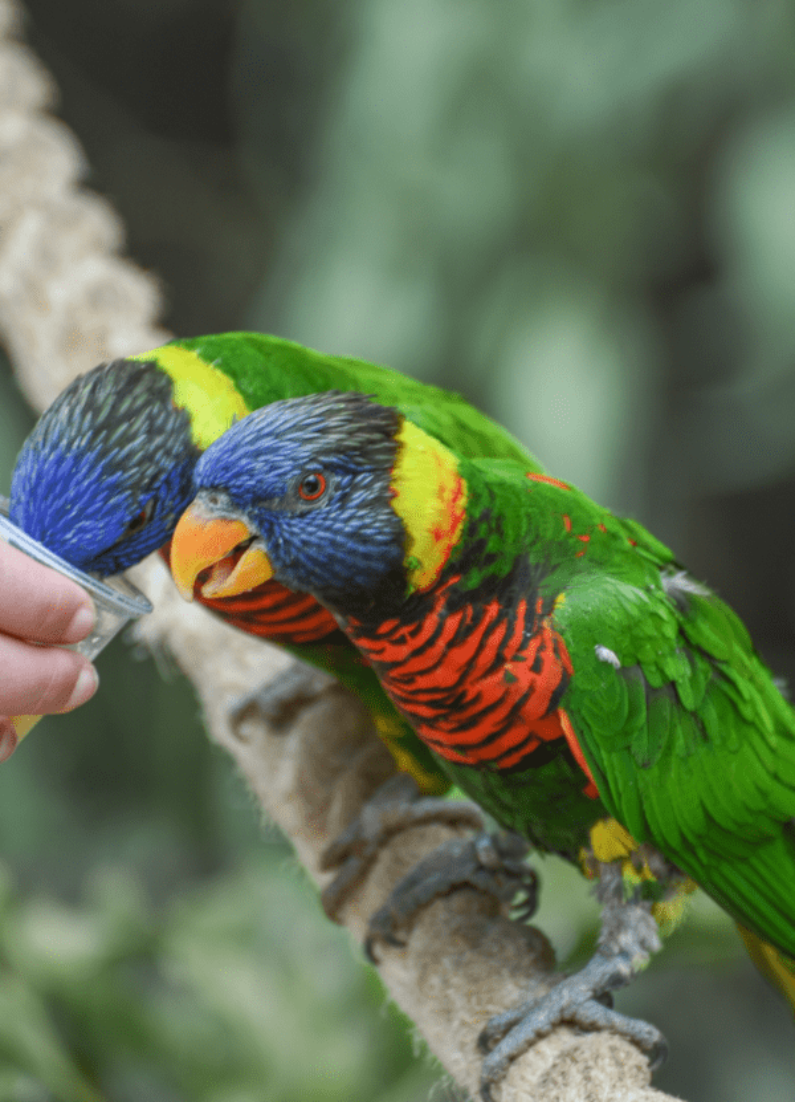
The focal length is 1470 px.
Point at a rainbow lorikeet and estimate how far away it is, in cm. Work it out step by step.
Position in the image: (154, 456)
Edge pixels: (54, 405), (448, 783)
Span in the image = √((448 − 54)² + (783 − 405)²) = 546 px
True span ≈ 11.5 cm
Depth = focal length × true span ÷ span in the image = 1470 × 11.5 ÷ 546 = 31.0 cm
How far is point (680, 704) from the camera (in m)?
0.295
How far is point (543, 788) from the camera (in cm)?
30.9
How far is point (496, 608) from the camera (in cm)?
29.5
